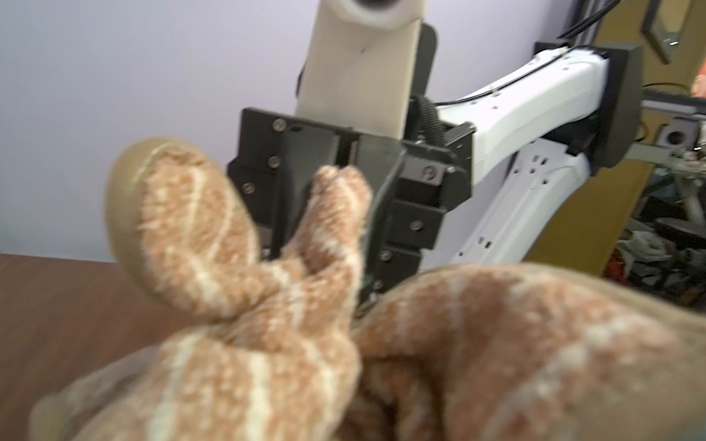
- estimated depth of the spot at pixel x=67, y=312 (centimetres): 48.1
- Distance (the spot at pixel x=87, y=146, the spot at pixel x=212, y=172) (centimetres): 62.7
- the spot at pixel x=140, y=6 camera range (centimetres): 50.0
